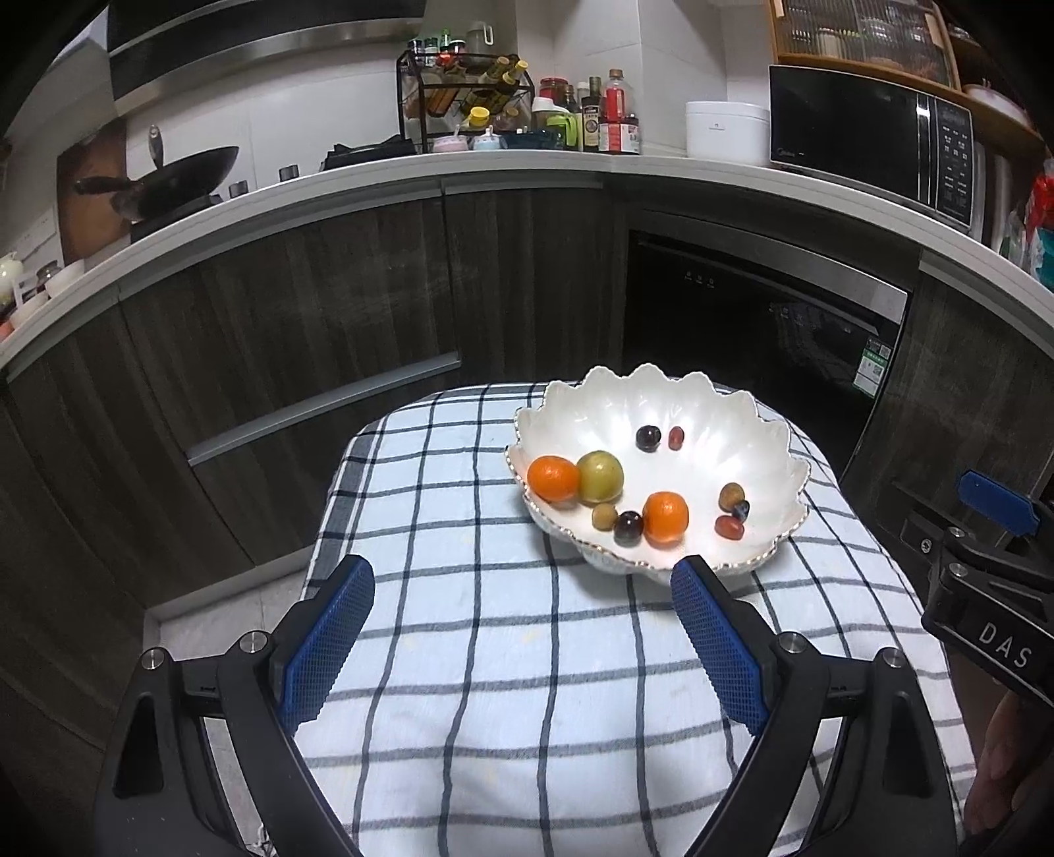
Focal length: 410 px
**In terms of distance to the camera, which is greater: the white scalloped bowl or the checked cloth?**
white scalloped bowl

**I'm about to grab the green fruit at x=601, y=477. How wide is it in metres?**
0.041

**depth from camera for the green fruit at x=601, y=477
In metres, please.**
0.357

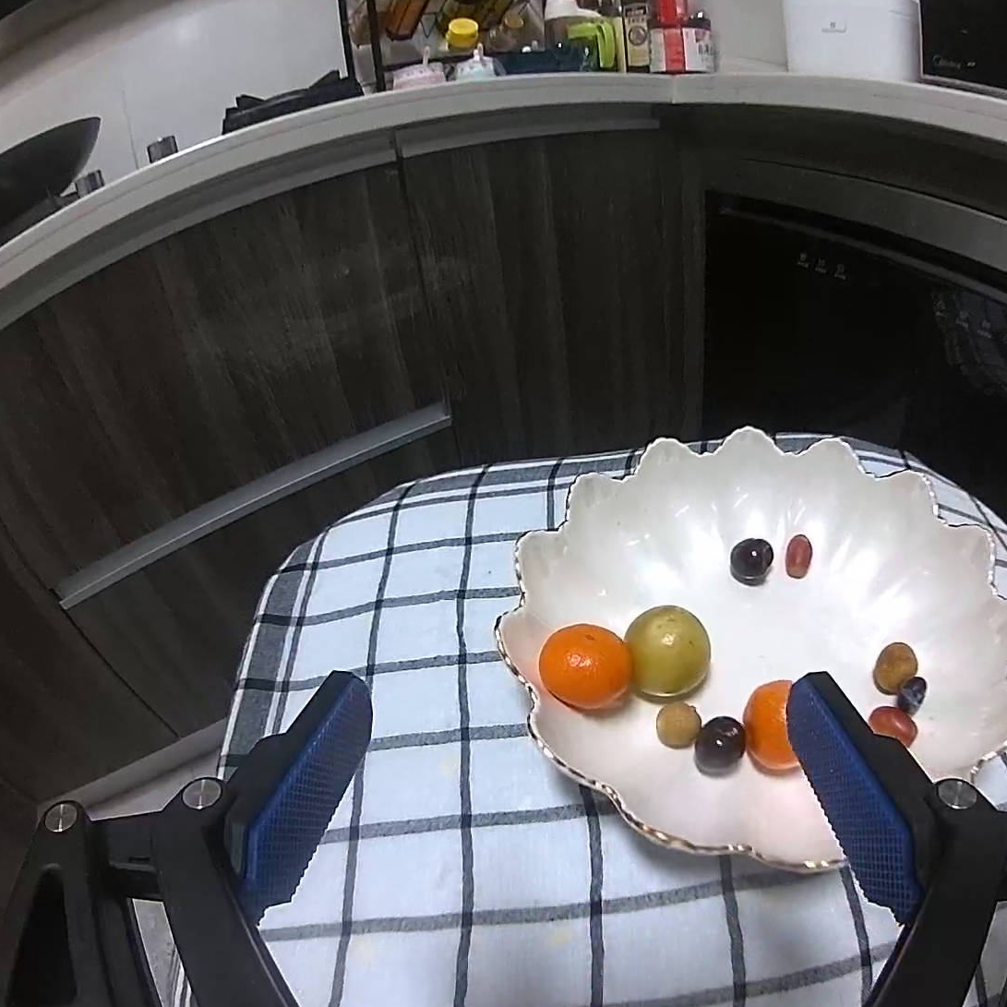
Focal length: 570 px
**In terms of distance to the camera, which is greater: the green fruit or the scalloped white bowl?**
scalloped white bowl

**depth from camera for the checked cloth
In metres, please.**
0.211

